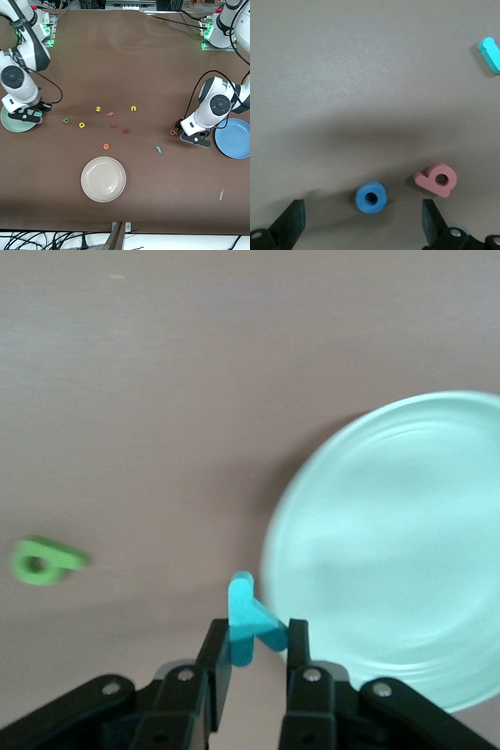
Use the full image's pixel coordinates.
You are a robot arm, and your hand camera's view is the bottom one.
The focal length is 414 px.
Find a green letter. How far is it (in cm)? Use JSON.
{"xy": [44, 561], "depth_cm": 22.7}
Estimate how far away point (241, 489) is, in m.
0.235
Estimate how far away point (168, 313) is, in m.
0.212
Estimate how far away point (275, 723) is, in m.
0.269
